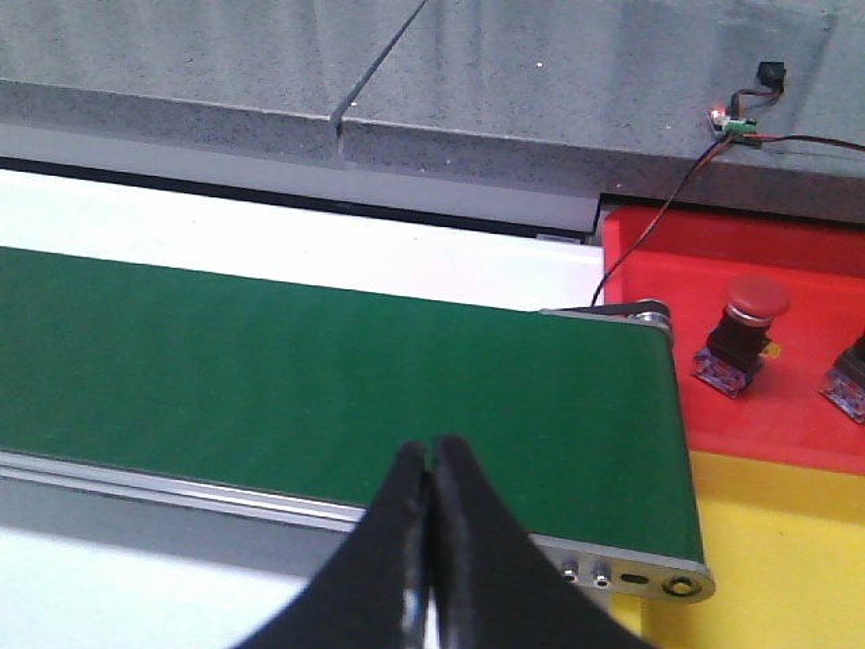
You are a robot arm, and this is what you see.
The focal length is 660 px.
- From the camera, how far is the red mushroom-cap button? Use centimetres.
- 40.6 cm
- How wide is the red mushroom-cap button where the fingers would close on it? Use centimetres.
- 3.6 cm
- Please determine how far apart the red mushroom-cap button seen at (758,296) and the red plastic tray seen at (779,419) are. Use centimetres.
- 8.6 cm
- Compute the depth of the red plastic tray in camera coordinates. Use centimetres.
- 43.1 cm
